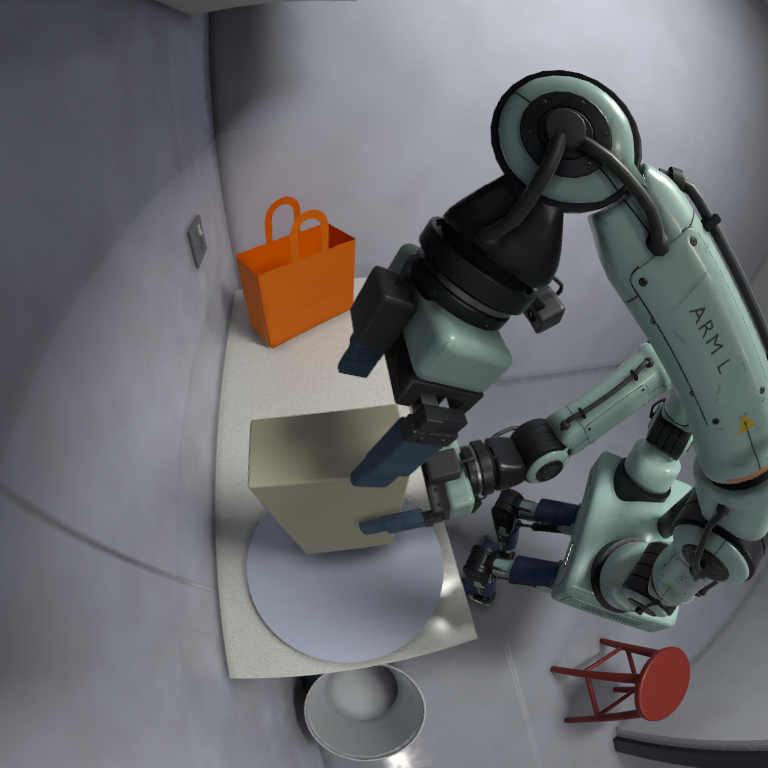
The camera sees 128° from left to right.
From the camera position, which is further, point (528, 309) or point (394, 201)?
point (394, 201)

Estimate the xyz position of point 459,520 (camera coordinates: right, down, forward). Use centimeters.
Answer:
(31.1, 56.3, 131.5)

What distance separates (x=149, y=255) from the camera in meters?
0.383

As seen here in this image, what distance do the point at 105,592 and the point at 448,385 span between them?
341mm

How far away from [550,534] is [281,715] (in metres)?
1.244

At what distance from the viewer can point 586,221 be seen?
1.086 meters

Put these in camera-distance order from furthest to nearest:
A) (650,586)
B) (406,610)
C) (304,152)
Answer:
1. (304,152)
2. (406,610)
3. (650,586)

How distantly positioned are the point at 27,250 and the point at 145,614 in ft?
1.188

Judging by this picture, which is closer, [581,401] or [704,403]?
[704,403]

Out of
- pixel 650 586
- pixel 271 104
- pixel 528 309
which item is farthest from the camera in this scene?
pixel 271 104

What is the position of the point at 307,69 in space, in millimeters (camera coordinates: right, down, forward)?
(-188, -772, 575)

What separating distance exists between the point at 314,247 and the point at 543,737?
1904mm

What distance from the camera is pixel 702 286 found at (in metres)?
0.098

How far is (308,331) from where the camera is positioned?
0.873 metres

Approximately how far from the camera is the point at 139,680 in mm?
179

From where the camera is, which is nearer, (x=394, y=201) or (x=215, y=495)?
(x=215, y=495)

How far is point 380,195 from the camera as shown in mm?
910

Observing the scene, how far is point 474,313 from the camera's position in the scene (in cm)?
15.9

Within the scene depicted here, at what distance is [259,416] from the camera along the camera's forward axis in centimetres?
69.7

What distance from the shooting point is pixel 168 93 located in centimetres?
34.2

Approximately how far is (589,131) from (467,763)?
158.6cm

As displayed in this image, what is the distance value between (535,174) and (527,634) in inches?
58.09

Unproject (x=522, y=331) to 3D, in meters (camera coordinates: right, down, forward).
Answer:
(0.662, -0.251, 1.535)
